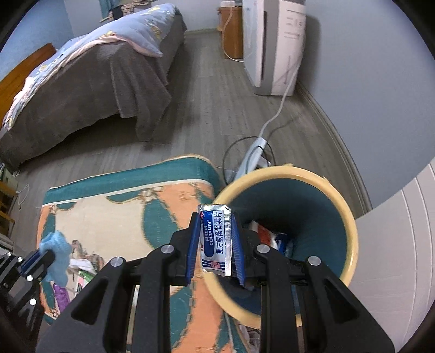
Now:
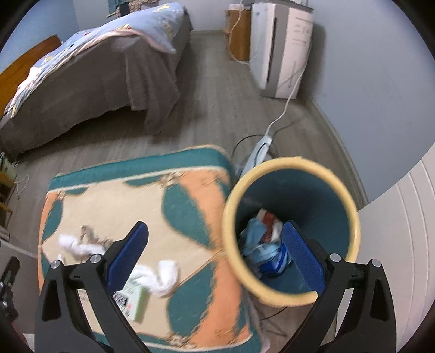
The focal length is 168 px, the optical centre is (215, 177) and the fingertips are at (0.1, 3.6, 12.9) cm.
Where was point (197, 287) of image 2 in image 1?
[177, 305]
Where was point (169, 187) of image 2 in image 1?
[149, 203]
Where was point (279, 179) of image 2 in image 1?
[269, 190]
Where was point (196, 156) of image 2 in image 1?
[177, 168]
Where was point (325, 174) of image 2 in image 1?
[319, 182]
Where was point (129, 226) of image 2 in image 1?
[112, 243]
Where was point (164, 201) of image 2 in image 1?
[144, 217]
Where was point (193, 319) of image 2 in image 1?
[173, 335]
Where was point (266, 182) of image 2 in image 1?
[255, 193]
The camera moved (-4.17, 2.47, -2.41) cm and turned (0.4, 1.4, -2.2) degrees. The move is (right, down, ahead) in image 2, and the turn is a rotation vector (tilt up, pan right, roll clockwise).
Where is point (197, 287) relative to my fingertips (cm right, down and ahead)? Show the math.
In image 1: (177, 305)
Lens distortion: too large to triangulate
Estimated depth: about 21.0 cm
Right of the camera: about -2.6 cm
Down from the camera: about 16.3 cm
Offset = (right, down, depth) - fingertips = (-2.6, 16.3, 21.0) - (0.1, 3.6, 12.9) = (-2.7, 12.7, 8.1) cm
Between the fingers? no
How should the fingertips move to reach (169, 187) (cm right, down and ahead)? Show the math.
In image 1: (149, 203)
Lens distortion: too large to triangulate
Estimated depth: about 30.3 cm
Right of the camera: about -8.6 cm
Down from the camera: about 1.9 cm
Offset = (right, down, depth) - fingertips = (-8.6, 1.9, 30.3) - (0.1, 3.6, 12.9) = (-8.7, -1.7, 17.4) cm
Between the fingers? no
